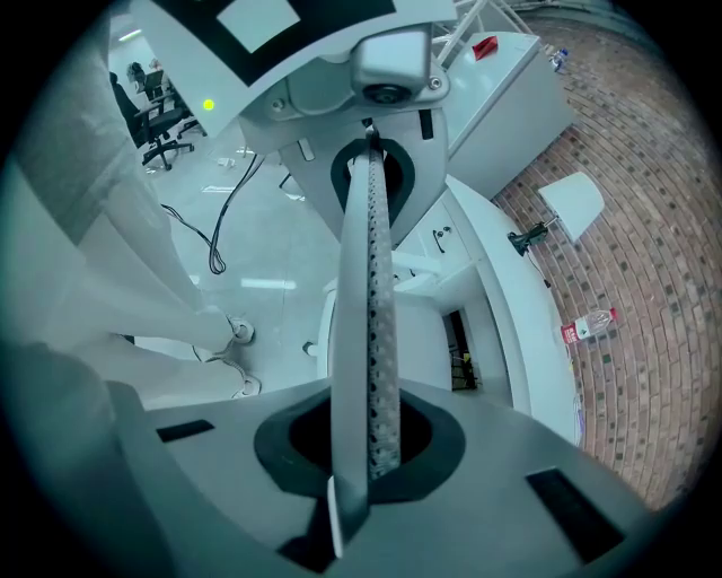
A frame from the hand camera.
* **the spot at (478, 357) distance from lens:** 80.6 cm.
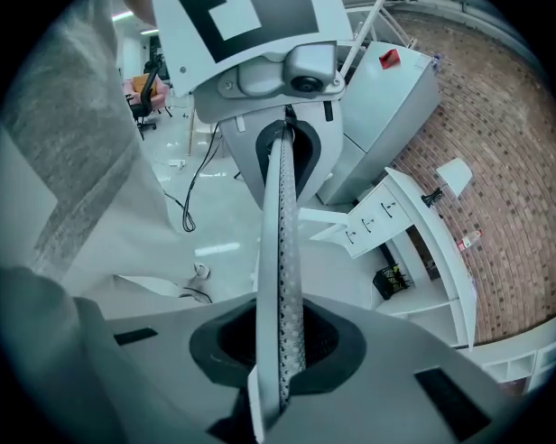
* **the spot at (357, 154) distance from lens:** 90.6 cm.
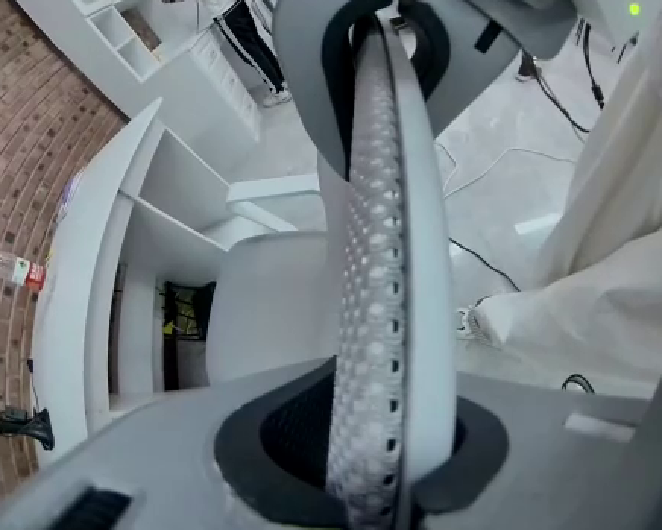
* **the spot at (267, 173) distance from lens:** 131.8 cm.
